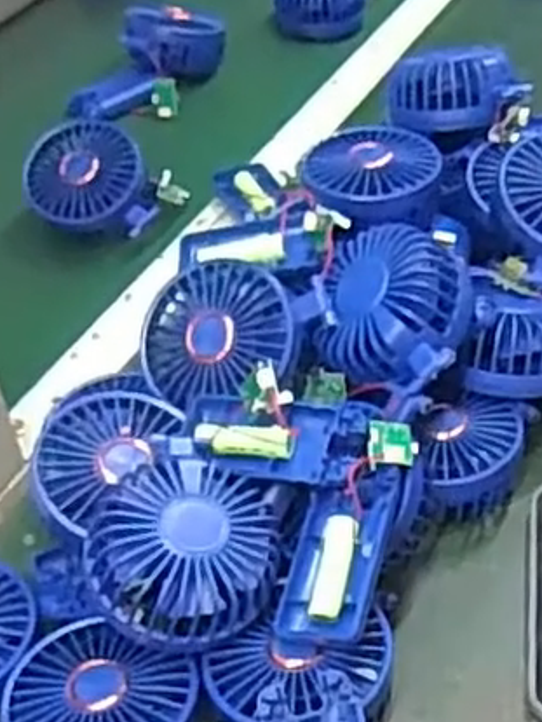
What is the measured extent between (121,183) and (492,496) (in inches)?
14.75

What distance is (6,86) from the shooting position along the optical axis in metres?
1.054

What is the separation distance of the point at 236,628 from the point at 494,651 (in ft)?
0.440

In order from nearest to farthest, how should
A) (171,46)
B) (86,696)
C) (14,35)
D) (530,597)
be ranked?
1. (86,696)
2. (530,597)
3. (171,46)
4. (14,35)

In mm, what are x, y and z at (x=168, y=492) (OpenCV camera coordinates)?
(-47, 61, 512)

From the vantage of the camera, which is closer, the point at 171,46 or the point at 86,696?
the point at 86,696

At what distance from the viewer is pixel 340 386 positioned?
0.600 metres

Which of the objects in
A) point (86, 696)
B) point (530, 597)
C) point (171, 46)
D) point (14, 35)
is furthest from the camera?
point (14, 35)

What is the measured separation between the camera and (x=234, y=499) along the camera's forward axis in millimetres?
514

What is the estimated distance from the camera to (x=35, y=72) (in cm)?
107.8

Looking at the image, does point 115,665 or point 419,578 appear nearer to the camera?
point 115,665

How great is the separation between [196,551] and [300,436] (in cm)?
9.0

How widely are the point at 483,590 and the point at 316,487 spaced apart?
4.37 inches

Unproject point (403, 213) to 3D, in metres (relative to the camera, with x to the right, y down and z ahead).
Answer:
(0.081, -0.088, 0.677)

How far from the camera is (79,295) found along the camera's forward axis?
845 mm

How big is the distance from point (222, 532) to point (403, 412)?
121 mm

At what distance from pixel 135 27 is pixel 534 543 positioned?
0.616 metres

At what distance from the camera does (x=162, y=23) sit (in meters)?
0.995

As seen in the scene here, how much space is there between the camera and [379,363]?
1.915ft

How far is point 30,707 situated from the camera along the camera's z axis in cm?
49.8

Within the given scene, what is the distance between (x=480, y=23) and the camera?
1039 millimetres

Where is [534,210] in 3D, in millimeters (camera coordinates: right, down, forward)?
(154, -88, 650)
